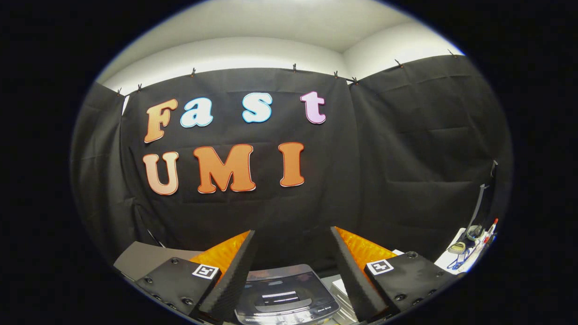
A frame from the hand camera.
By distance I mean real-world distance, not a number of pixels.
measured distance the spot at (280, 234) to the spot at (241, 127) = 894 millimetres
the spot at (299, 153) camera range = 1036 millimetres
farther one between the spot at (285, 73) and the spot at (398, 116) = the spot at (285, 73)
